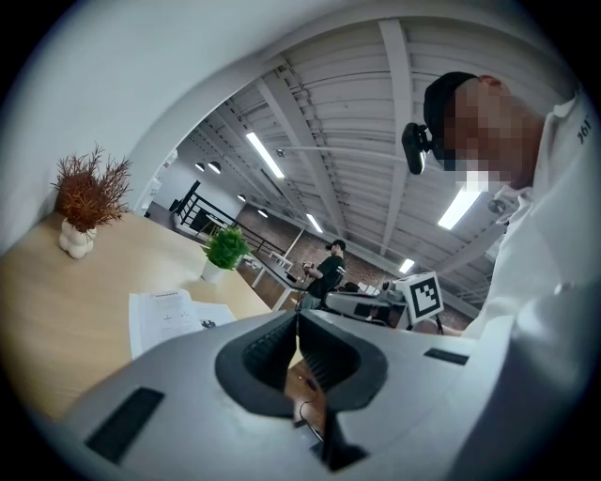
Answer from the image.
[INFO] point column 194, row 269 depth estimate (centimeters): 59
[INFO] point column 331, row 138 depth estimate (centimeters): 199
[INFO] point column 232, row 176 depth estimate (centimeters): 477
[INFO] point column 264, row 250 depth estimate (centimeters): 453
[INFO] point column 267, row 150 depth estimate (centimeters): 238
